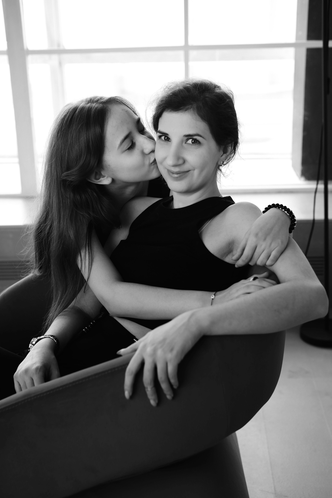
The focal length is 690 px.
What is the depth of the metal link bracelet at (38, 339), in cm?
134.0
